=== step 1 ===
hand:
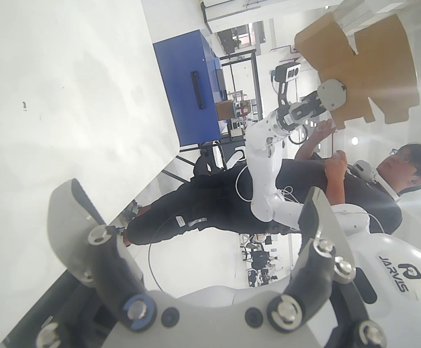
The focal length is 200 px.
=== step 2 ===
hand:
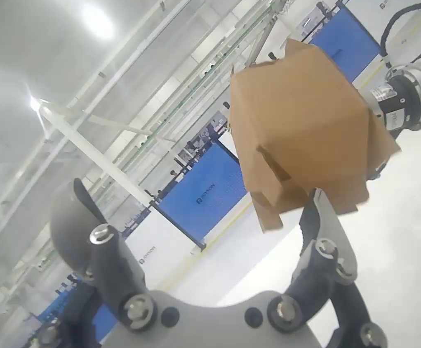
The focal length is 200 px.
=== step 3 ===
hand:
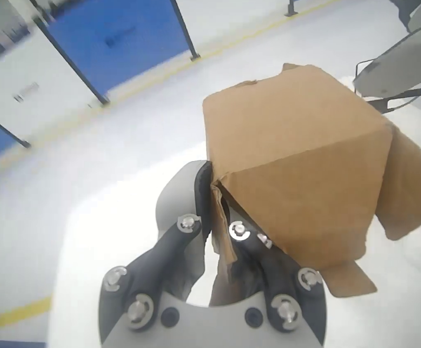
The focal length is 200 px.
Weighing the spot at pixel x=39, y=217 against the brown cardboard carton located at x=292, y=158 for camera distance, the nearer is the brown cardboard carton located at x=292, y=158.
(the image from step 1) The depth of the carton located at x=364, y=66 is 33.0 centimetres.
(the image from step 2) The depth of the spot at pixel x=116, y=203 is 488.5 centimetres.
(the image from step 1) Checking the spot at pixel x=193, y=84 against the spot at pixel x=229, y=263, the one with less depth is the spot at pixel x=193, y=84.
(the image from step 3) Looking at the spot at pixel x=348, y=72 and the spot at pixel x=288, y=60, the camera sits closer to the spot at pixel x=348, y=72.
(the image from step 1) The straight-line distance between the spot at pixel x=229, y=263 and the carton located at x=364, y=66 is 468.5 centimetres.
